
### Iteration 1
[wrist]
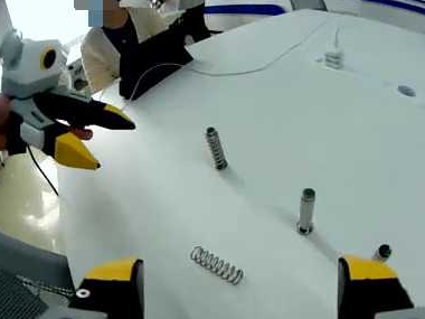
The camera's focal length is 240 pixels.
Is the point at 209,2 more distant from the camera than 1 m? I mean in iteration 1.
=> yes

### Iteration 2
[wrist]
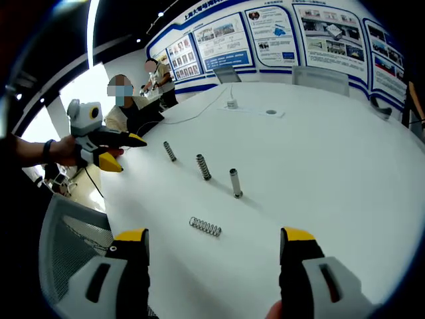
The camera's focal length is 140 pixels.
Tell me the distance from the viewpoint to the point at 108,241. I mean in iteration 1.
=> Maybe 0.254 m.
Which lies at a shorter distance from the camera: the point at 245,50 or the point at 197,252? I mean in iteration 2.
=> That's the point at 197,252.
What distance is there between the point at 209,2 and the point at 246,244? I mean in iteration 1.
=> They're about 3.978 m apart.
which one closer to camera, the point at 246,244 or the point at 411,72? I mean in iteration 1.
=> Pretty sure it's the point at 246,244.
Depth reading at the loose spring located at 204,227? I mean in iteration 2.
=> I'd estimate 0.195 m.
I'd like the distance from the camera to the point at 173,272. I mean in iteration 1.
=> 0.210 m, roughly.
